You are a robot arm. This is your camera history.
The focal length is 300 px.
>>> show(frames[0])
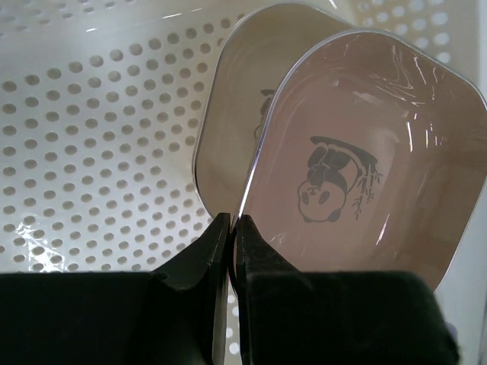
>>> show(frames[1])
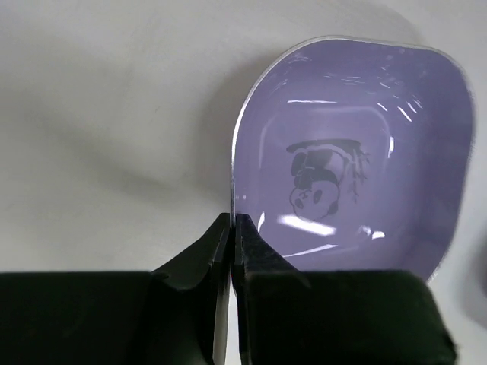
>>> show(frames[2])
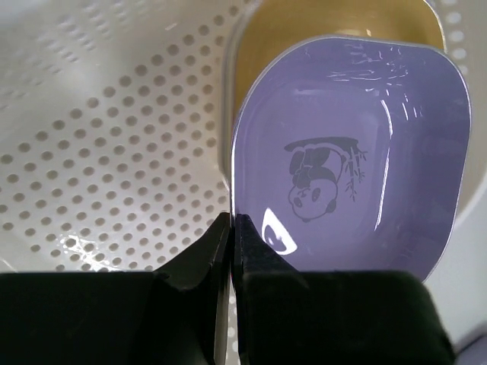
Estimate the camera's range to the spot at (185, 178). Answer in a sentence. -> In camera coordinates, the spot at (185, 178) has a depth of 216 millimeters.
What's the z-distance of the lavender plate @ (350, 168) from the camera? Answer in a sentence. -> Seen from the camera, the lavender plate @ (350, 168) lies at a depth of 183 millimeters.
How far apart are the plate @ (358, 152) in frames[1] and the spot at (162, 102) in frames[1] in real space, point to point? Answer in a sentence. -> The plate @ (358, 152) in frames[1] and the spot at (162, 102) in frames[1] are 117 millimeters apart.
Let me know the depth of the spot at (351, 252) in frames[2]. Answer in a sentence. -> The distance from the camera to the spot at (351, 252) in frames[2] is 196 millimeters.
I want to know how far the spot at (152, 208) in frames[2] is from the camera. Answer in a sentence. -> The distance from the camera to the spot at (152, 208) in frames[2] is 214 millimeters.
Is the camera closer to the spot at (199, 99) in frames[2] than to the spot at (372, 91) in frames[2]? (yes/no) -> no
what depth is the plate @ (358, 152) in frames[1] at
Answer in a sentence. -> From the lens, the plate @ (358, 152) in frames[1] is about 180 millimeters away.
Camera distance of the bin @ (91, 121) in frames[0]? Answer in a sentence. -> The distance from the camera to the bin @ (91, 121) in frames[0] is 181 millimeters.
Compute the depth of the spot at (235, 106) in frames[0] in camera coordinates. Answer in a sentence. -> The camera is separated from the spot at (235, 106) in frames[0] by 193 millimeters.
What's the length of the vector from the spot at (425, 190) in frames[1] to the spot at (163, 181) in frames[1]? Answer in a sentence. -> As the crow flies, the spot at (425, 190) in frames[1] to the spot at (163, 181) in frames[1] is 165 millimeters.
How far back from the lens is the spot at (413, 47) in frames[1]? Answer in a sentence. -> Looking through the camera, the spot at (413, 47) in frames[1] is about 164 millimeters away.
